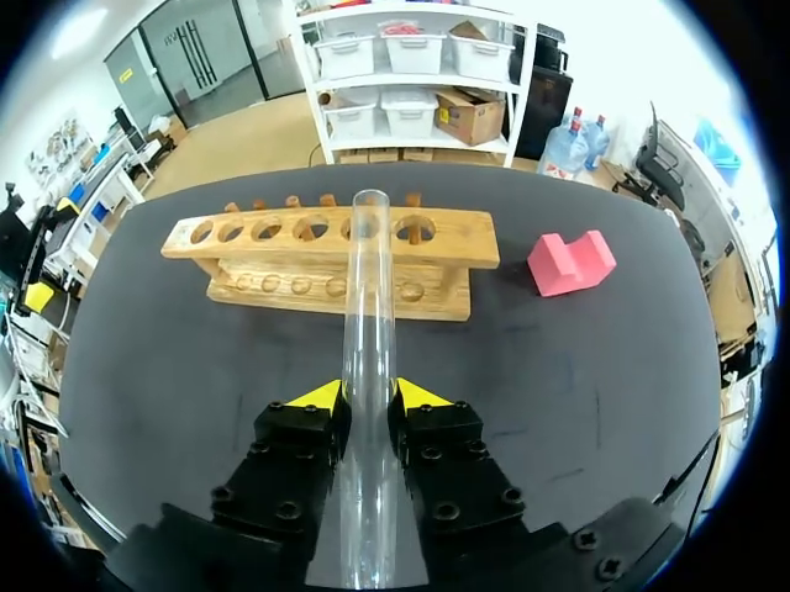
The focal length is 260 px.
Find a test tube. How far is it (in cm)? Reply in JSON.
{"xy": [368, 469], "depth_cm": 7.9}
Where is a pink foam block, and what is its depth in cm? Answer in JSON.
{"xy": [563, 268], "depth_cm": 17.0}
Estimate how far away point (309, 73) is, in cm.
96.7
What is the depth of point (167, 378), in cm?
18.8
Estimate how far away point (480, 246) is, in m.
0.13
